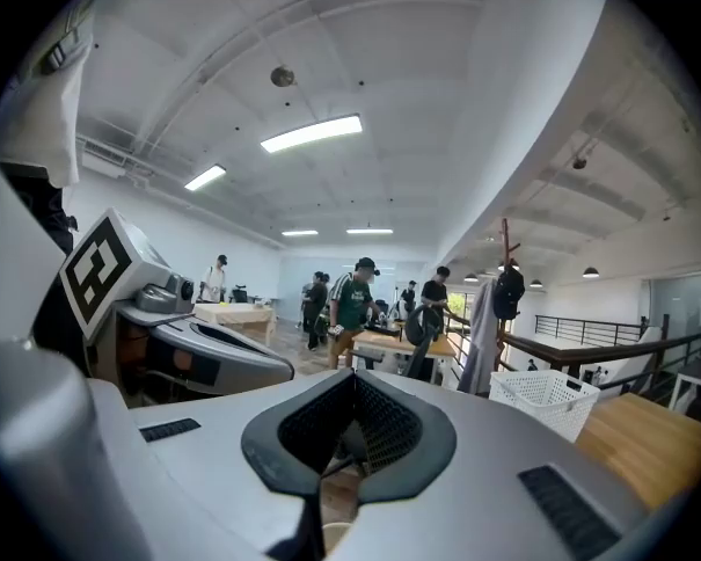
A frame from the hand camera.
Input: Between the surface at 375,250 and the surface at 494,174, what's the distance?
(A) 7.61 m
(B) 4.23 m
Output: B
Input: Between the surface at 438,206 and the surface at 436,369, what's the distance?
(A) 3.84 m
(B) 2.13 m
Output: A
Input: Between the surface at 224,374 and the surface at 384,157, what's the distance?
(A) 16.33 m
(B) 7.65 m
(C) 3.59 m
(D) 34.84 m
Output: C
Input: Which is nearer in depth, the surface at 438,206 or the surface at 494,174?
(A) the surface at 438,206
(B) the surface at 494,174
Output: B
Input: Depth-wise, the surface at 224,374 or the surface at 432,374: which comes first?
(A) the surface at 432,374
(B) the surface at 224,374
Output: B
